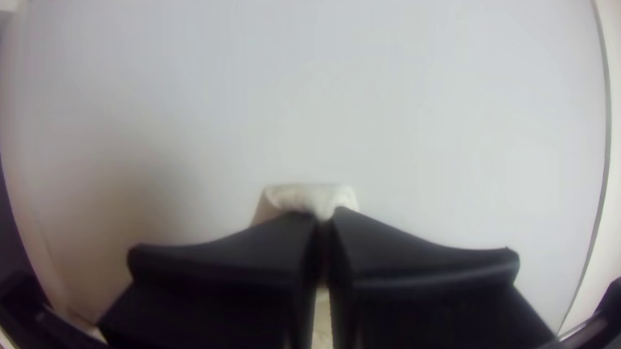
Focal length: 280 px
The distance between the lens and point 182,108 is 18 inches.
The straight-line distance between point 182,108 and point 556,77 is 28 inches.
A string stretched from point 248,170 to point 484,115 would measure 16 inches.
The depth of point 379,143 is 16 inches.
Going straight from point 379,143 to point 265,79 covers 8 inches.
Point 248,170 appears at a camera distance of 18 inches.
The depth of point 97,92 is 19 inches.
